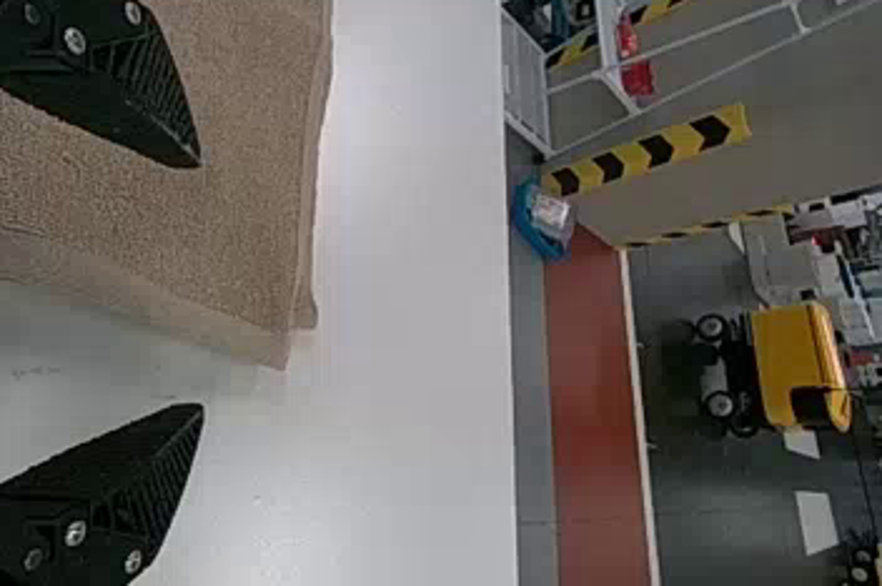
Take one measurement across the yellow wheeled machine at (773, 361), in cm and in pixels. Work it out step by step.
Physical size: about 74.6 cm
Endpoints: (769, 308), (778, 428)
Size in the image = sqrt((778 - 769)^2 + (428 - 308)^2) = 120 px
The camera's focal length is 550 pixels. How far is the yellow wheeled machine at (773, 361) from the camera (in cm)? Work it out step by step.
Depth = focal length * physical size / size in the image = 550 * 74.6 / 120 = 341.9 cm
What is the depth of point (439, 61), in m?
0.452
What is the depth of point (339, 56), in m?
0.360
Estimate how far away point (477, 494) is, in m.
0.371
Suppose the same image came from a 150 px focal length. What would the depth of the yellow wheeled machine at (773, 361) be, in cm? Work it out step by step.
Depth = focal length * physical size / size in the image = 150 * 74.6 / 120 = 93.2 cm
